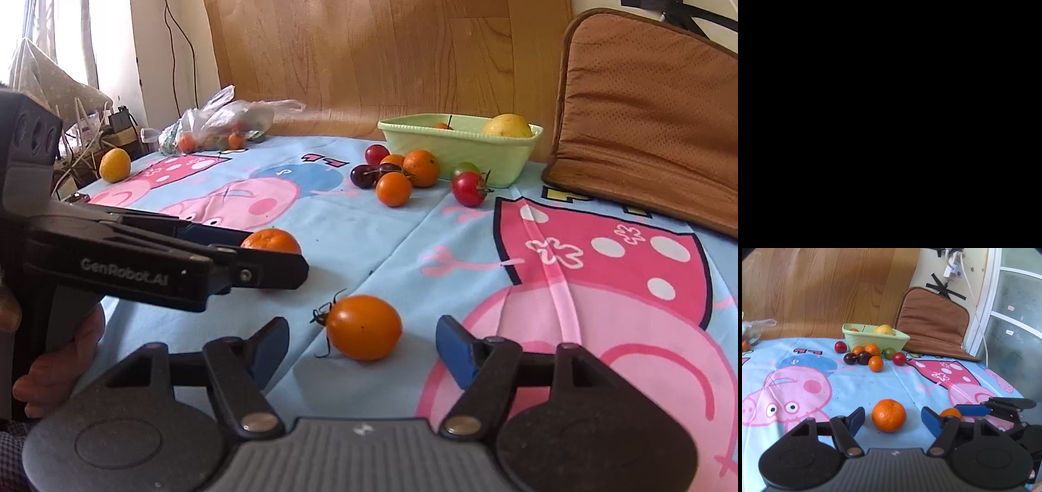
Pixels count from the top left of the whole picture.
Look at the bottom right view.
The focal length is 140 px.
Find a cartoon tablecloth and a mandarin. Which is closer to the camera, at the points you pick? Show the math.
Cartoon tablecloth: at (858, 385), depth ≈ 21.5 cm
Mandarin: at (889, 415), depth ≈ 13.7 cm
Comparison: 13.7 < 21.5
Closer to the camera: mandarin
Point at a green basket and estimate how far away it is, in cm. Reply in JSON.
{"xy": [862, 340], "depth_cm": 29.8}
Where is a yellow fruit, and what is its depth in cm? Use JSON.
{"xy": [883, 329], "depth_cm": 40.1}
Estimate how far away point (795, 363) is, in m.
0.224
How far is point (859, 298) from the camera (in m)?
0.410
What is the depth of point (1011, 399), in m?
0.162
